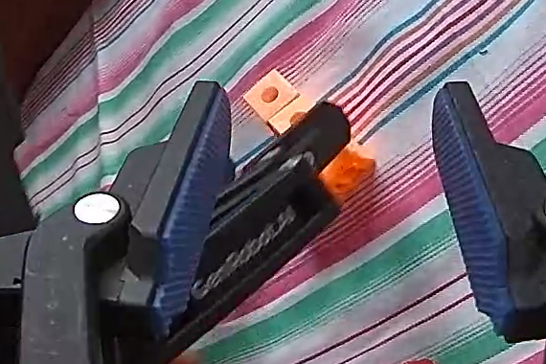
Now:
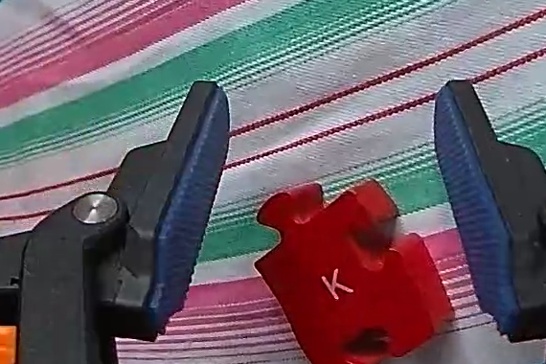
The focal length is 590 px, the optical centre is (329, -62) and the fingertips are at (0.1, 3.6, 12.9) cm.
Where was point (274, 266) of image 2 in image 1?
out of view
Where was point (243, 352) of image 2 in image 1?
out of view
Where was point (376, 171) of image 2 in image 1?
[428, 354]
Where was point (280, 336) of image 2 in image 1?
out of view
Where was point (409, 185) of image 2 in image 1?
[449, 359]
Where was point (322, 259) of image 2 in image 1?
out of view
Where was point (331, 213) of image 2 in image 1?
out of view
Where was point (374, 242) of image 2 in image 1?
out of view
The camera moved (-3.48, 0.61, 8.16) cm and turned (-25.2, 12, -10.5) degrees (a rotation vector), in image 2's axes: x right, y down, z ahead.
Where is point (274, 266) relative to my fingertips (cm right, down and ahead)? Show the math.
In image 1: out of view, so can't triangulate
Depth ≈ 11.3 cm
Right of the camera ≈ -1.2 cm
Down from the camera ≈ 7.1 cm
Offset = (right, down, depth) − fingertips = (-1.2, 7.1, 11.3) − (0.1, 3.6, 12.9) = (-1.3, 3.5, -1.6) cm
Between the fingers? no
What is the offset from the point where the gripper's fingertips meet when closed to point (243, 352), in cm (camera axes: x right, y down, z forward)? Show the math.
In image 1: out of view, so can't triangulate
Depth ≈ 12.5 cm
Right of the camera ≈ -2.2 cm
Down from the camera ≈ 10.8 cm
Offset = (right, down, depth) − fingertips = (-2.2, 10.8, 12.5) − (0.1, 3.6, 12.9) = (-2.3, 7.2, -0.4) cm
Between the fingers? no
